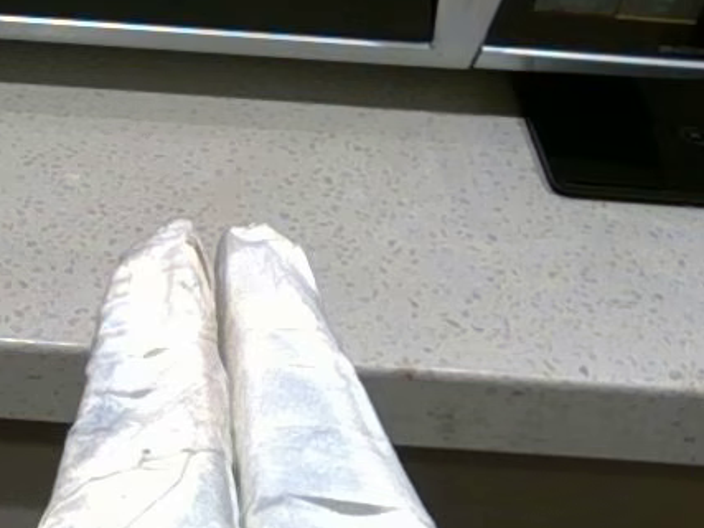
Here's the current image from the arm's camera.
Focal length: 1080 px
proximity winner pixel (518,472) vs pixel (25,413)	pixel (25,413)
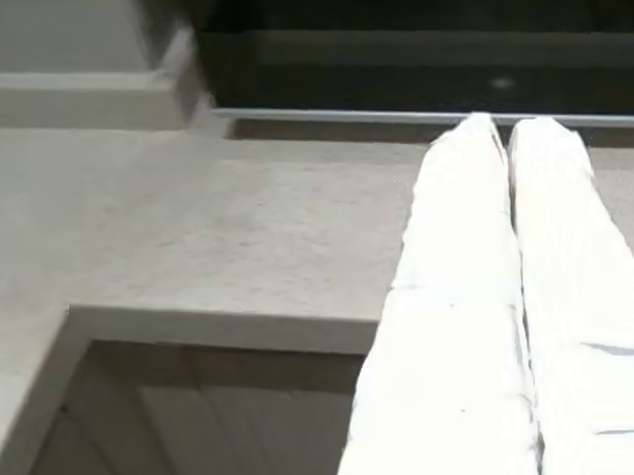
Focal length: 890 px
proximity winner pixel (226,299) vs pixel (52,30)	pixel (226,299)
